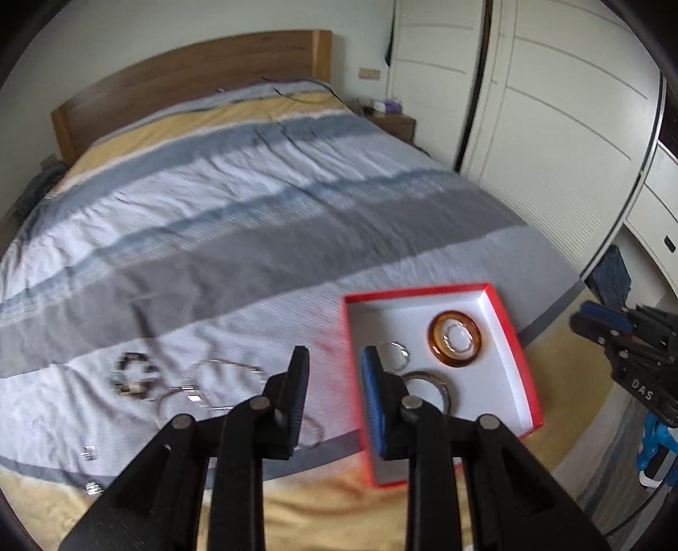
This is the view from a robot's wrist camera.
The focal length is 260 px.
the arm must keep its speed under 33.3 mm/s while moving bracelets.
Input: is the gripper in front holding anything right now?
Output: nothing, its jaws look open
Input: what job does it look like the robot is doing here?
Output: sorting jewelry into a box
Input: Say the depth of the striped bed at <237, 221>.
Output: 42.7 cm
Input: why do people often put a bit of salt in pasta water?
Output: it seasons the pasta while it cooks so it doesn't taste bland.
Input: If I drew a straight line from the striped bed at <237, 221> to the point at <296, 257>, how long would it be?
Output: 15.1 cm
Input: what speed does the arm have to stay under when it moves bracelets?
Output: 33.3 mm/s
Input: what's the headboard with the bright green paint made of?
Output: the headboard isn't green, it's brown and looks like wood.
